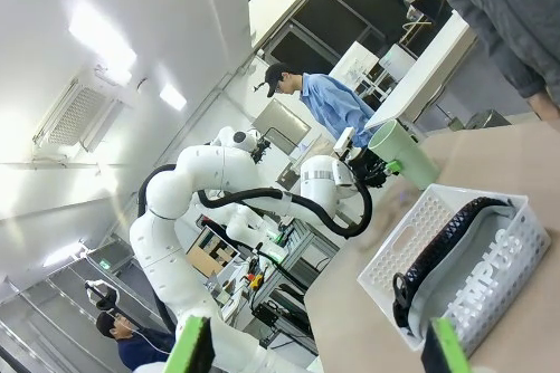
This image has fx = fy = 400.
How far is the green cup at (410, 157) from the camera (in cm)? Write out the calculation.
True size ~ 16.9 cm
Endpoints: (378, 131), (436, 178)
Size in pixels = sqrt((436 - 378)**2 + (178 - 131)**2) = 75 px
Depth = focal length * true size / size in pixels = 400 * 16.9 / 75 = 90.1 cm
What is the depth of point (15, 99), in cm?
192.8
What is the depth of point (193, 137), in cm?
565.9
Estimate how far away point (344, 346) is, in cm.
71.7
